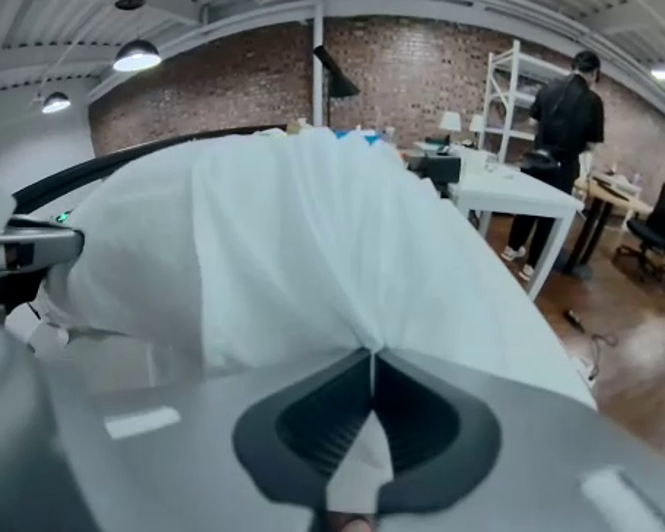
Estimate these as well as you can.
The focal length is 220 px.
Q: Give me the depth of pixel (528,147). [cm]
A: 200.5
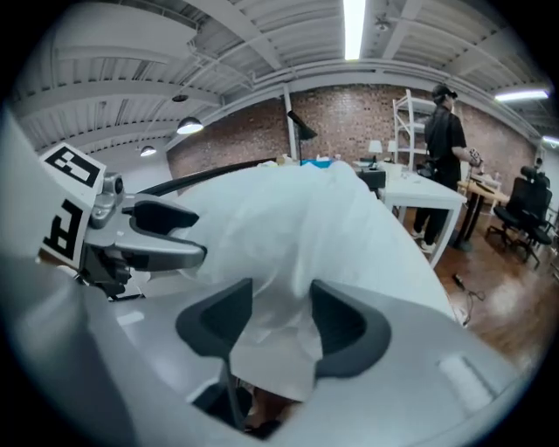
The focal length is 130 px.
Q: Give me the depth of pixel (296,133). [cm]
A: 256.1
